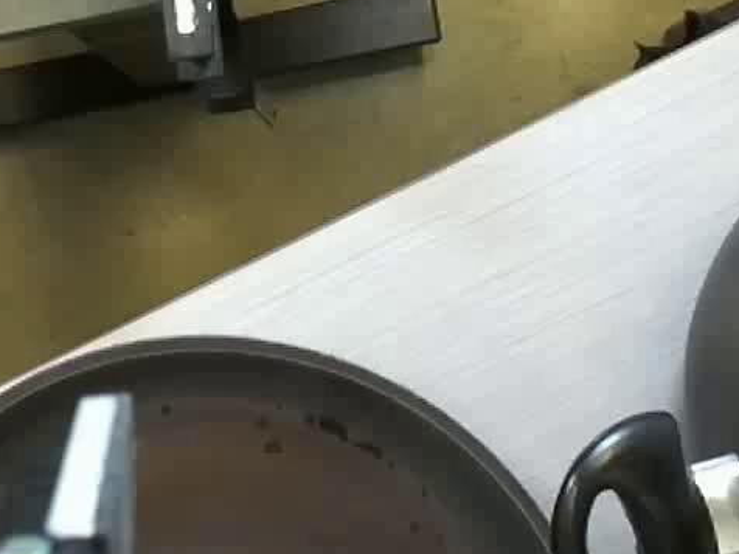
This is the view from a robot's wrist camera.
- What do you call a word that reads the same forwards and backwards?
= A palindrome
- What's the z-distance of the pot located at 722,266 from the camera? I need it in centimetres.
= 47
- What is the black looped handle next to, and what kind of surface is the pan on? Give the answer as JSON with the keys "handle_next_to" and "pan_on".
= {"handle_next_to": "the dark round object at the right edge", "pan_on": "a white surface"}
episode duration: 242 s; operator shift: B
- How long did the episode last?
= The episode lasted 242 seconds.
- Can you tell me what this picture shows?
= A large dark round pan sits on a white surface next to a black handle and part of another dark round object, with a yellowish-brown floor beyond.
- Which is farther away in this picture, pixel 109,76 or pixel 463,497?
= pixel 109,76
- Could you tell me how far apart pixel 135,152 and the pot located at 722,266 really are? I need it in centimetres.
= 110
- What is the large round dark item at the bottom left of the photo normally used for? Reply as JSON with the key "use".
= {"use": "cooking food"}
- What distance separates pixel 430,322 from the camera? I need it in centimetres.
= 51
